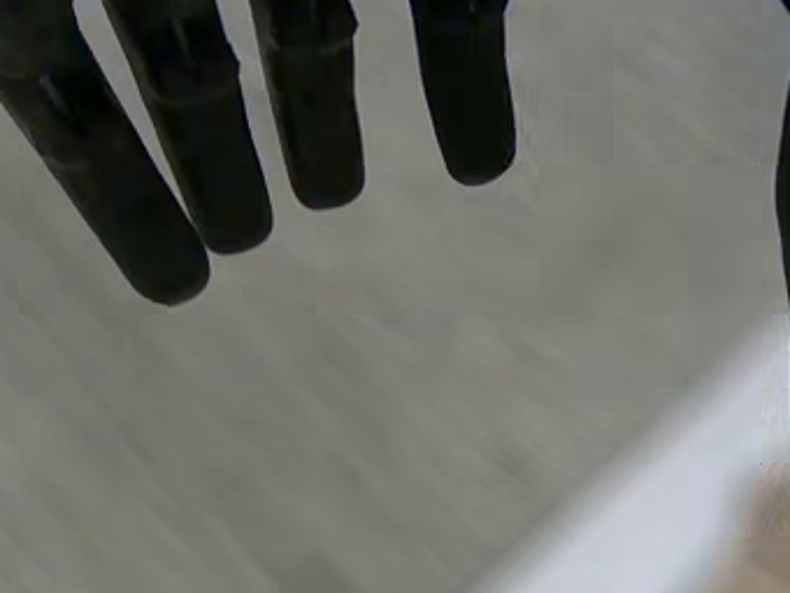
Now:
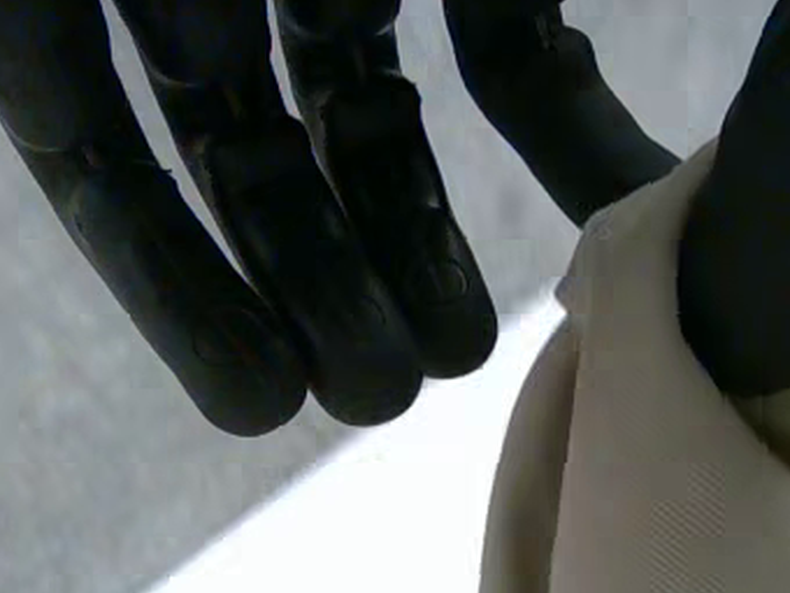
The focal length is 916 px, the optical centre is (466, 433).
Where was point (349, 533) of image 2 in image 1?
out of view
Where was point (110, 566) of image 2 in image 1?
out of view
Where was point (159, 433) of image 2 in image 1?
out of view
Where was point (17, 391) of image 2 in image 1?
out of view
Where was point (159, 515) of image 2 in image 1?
out of view
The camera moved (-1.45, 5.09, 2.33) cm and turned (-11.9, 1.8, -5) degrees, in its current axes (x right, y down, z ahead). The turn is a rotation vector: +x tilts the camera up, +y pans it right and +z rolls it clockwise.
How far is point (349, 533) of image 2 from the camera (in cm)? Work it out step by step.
Same point in image 1: out of view, so can't triangulate
Depth by eye ≈ 54.5 cm
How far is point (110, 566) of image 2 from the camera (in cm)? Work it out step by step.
Same point in image 1: out of view, so can't triangulate
Depth by eye ≈ 60.7 cm
